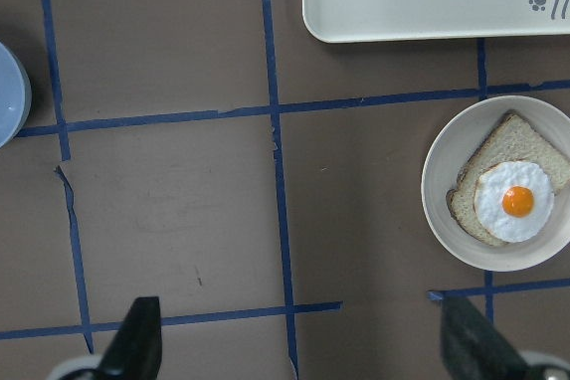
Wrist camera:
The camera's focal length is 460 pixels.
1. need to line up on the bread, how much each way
right by 26.5 cm, up by 2.0 cm
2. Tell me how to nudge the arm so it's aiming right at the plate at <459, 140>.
right by 20.9 cm, up by 1.9 cm
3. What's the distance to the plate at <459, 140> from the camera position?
approximately 52.4 cm
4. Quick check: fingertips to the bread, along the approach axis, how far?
approximately 35.8 cm
